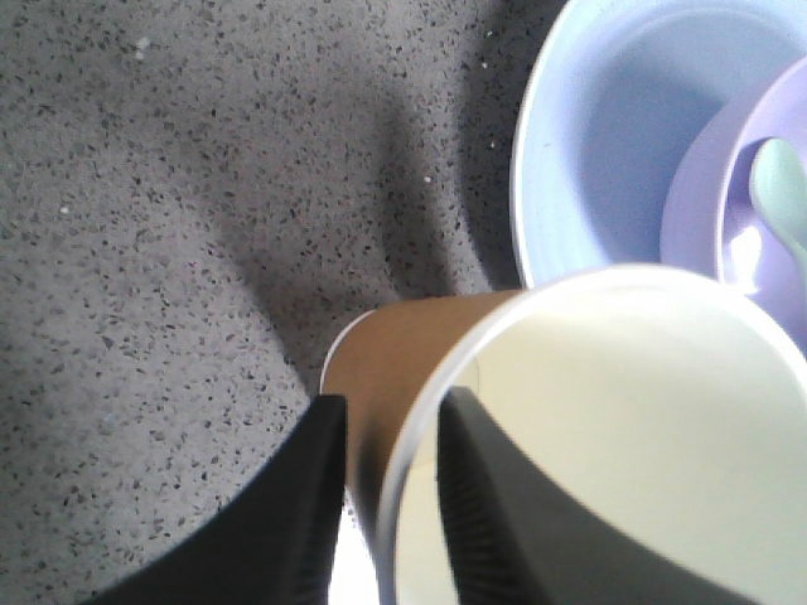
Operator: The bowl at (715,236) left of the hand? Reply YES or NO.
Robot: NO
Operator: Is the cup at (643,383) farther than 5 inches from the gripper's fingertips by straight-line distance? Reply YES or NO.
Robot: NO
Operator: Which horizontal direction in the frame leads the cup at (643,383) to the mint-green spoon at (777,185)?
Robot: right
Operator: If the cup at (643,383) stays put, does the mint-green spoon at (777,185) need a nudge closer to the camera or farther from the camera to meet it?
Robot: closer
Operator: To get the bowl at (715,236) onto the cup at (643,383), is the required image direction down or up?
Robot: down
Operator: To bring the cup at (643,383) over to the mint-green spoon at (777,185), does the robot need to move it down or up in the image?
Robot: up
